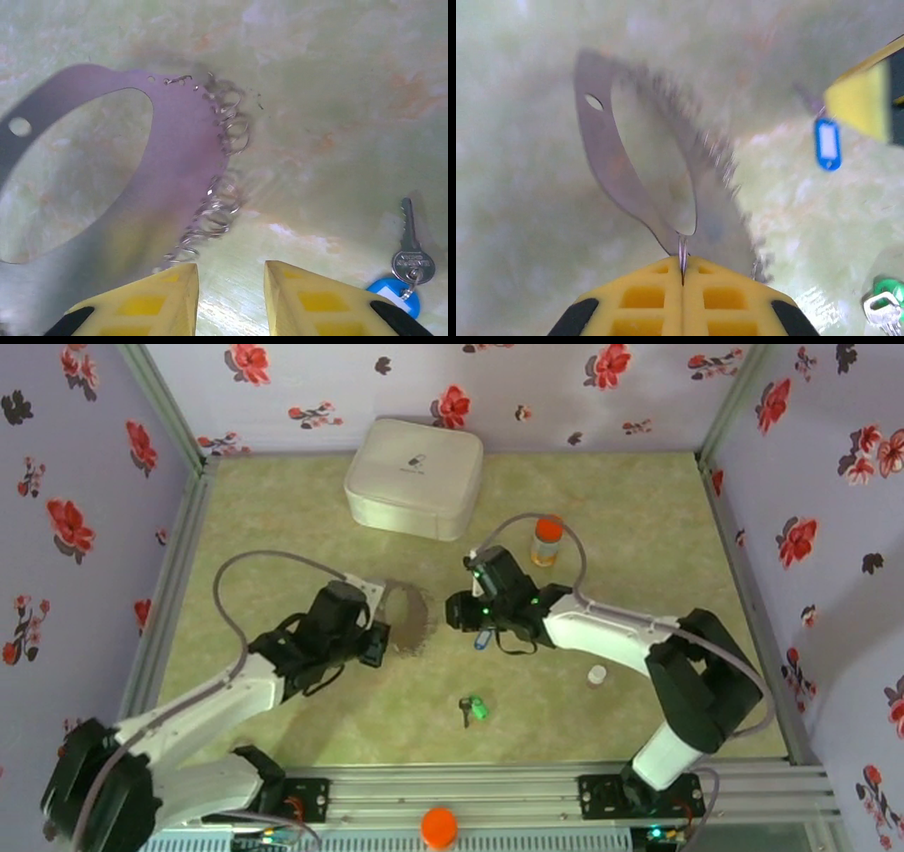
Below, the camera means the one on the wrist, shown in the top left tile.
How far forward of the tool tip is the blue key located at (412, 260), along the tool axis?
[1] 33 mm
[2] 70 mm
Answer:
[1]
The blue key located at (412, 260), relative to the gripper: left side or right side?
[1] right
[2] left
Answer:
[1]
